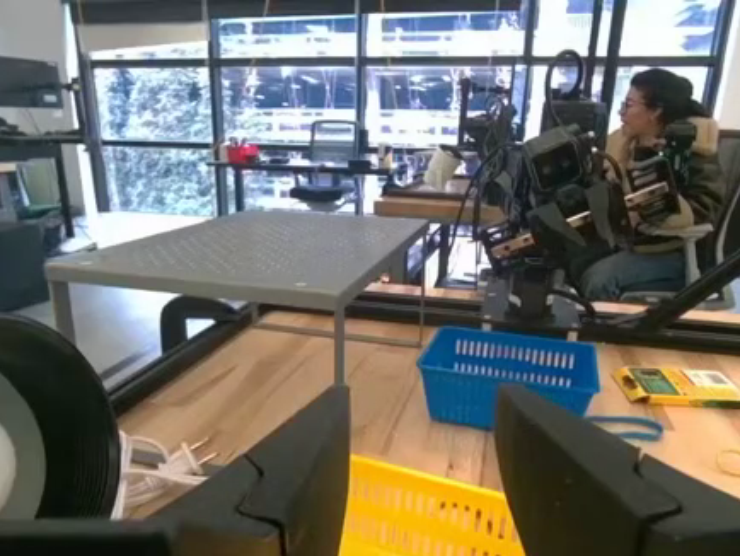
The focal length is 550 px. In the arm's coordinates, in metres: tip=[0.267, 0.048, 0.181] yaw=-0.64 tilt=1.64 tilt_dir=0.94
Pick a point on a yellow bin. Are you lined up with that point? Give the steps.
Yellow bin: pixel (427, 529)
Going straight down, the gripper lands: below the image
Error right in the image ≈ 0.021 m
Error up in the image ≈ 0.181 m
Image right, in the arm's axes = (cos(yaw), sin(yaw)) = (cos(-0.64), sin(-0.64)) = (0.802, -0.597)
Image up, in the arm's axes = (-sin(yaw), cos(yaw)) = (0.597, 0.802)
Move = error right × image right + error up × image up = 0.021 × (0.802, -0.597) + 0.181 × (0.597, 0.802) = (0.125, 0.133) m
New position = tip + move = (0.267, 0.048) + (0.125, 0.133) = (0.392, 0.181) m
Distance to move = √(0.125² + 0.133²) = 0.183 m
Lined up (within 0.02 m)? 0.183 ≥ 0.02, so no
